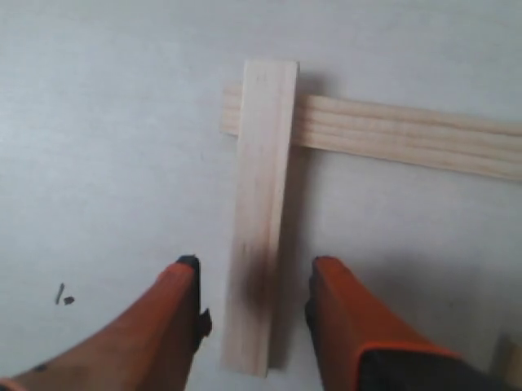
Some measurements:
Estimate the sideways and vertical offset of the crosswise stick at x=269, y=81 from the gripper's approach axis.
0.2 in to the right, then 2.2 in up
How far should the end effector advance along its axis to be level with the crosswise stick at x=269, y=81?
~1.1 in
